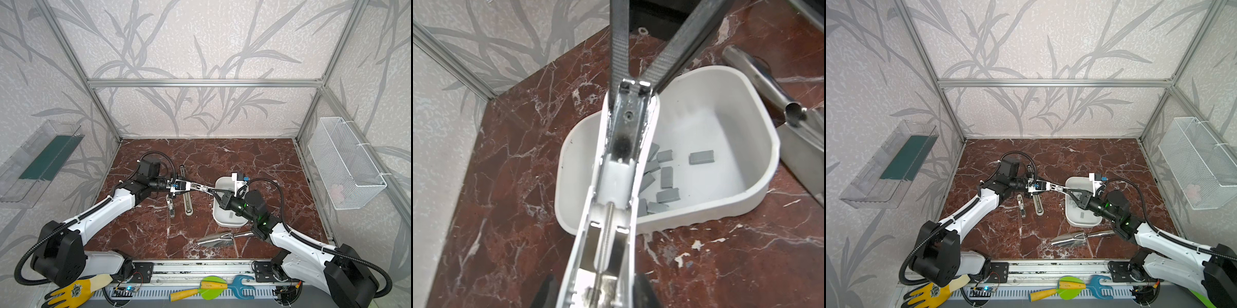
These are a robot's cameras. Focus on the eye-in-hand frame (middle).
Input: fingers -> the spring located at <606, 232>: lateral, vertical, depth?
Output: 0.2 inches to the right, then 0.6 inches up, then 0.5 inches forward
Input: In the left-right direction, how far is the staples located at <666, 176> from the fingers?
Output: 3.6 inches to the right
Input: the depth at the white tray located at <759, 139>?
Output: 9.7 inches
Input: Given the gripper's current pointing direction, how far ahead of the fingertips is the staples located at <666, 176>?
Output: 8.1 inches
